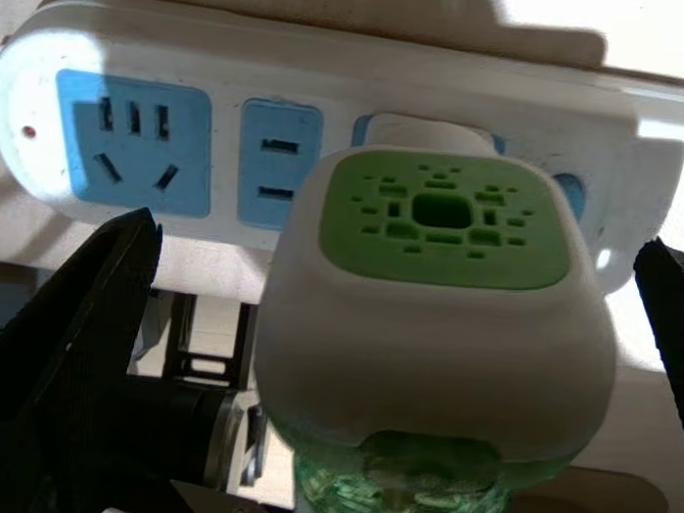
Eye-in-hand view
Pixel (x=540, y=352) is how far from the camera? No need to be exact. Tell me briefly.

The estimated depth of pixel (x=540, y=352) from the camera is 3 inches.

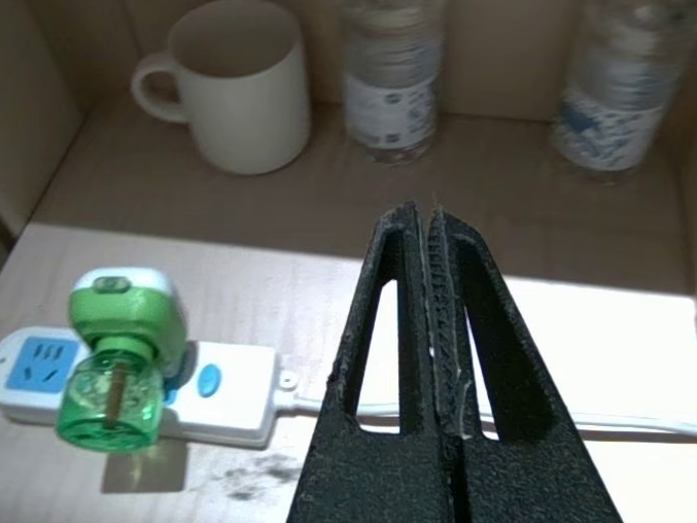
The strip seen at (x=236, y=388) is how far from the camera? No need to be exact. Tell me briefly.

The estimated depth of the strip seen at (x=236, y=388) from the camera is 15 inches.

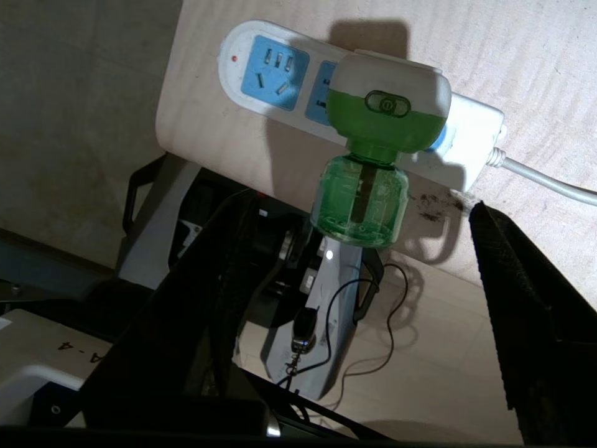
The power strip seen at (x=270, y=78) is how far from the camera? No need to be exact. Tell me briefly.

The estimated depth of the power strip seen at (x=270, y=78) from the camera is 9 inches.

